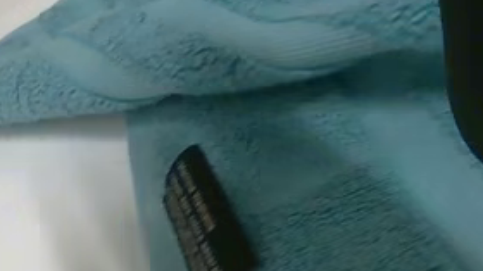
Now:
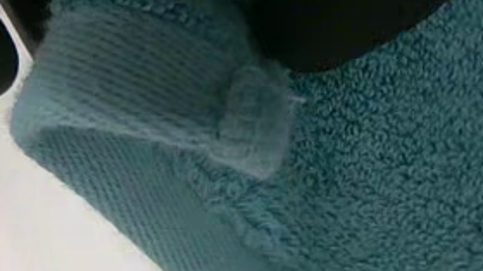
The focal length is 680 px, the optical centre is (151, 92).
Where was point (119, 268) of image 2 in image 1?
out of view
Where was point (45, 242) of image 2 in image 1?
out of view
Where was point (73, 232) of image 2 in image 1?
out of view
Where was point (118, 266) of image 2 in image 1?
out of view
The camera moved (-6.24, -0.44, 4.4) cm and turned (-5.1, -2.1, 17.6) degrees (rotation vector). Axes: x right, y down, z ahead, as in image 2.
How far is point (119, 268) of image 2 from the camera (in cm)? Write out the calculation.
Same point in image 1: out of view, so can't triangulate
Estimated depth ≈ 30.2 cm
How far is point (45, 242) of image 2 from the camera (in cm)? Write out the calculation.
Same point in image 1: out of view, so can't triangulate
Estimated depth ≈ 36.6 cm
